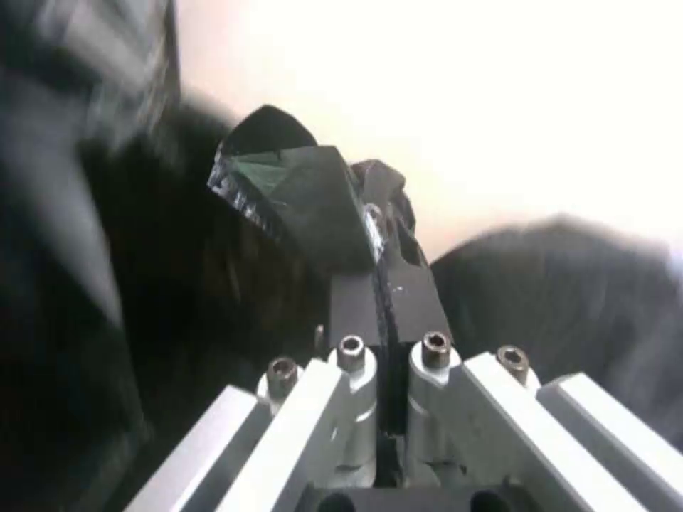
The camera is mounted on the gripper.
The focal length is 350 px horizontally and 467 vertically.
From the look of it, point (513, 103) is 449 mm from the camera.
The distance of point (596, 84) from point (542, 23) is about 97 mm.
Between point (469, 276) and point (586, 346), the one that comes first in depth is point (586, 346).
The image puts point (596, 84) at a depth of 396 mm.
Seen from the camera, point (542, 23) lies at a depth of 443 mm.
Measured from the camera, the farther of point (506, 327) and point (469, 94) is point (469, 94).
